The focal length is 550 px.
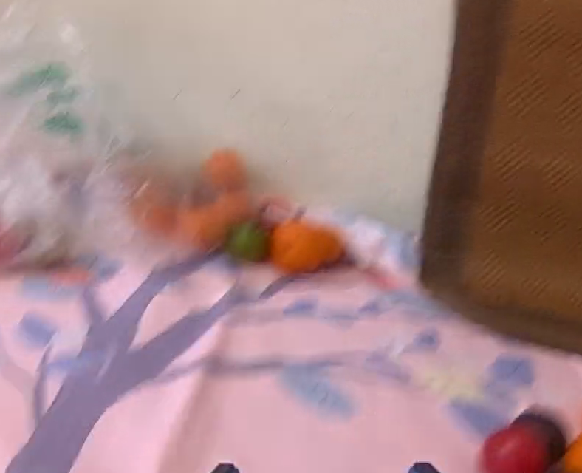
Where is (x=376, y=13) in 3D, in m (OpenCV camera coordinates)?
(0.062, -0.175, 0.399)

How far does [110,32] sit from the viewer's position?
427 millimetres

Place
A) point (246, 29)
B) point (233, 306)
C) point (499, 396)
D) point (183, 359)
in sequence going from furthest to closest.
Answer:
1. point (246, 29)
2. point (233, 306)
3. point (499, 396)
4. point (183, 359)

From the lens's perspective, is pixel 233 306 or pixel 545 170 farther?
pixel 545 170

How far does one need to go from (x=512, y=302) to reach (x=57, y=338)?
321mm

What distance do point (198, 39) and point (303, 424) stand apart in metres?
0.322

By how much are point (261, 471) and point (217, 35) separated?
34.1 centimetres

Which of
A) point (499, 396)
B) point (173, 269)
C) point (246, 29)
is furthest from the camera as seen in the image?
point (246, 29)

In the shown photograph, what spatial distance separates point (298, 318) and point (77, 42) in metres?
0.244

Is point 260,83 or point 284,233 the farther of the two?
point 260,83

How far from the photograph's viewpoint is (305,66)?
0.421 m

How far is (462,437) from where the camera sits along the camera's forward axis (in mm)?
235

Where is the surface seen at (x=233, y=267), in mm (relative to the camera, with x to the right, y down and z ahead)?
(-39, 20, 367)

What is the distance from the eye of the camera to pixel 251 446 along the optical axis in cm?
20.7

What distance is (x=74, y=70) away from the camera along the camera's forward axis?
34.3 cm

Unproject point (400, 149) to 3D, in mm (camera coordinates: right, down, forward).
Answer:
(86, -71, 434)

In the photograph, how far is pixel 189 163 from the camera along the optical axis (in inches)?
17.49

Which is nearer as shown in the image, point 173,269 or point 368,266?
point 173,269

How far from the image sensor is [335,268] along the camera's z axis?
0.410m

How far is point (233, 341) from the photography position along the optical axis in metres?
0.277

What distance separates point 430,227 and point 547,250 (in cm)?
9.9

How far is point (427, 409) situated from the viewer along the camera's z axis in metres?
0.253

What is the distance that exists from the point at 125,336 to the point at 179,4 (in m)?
0.282
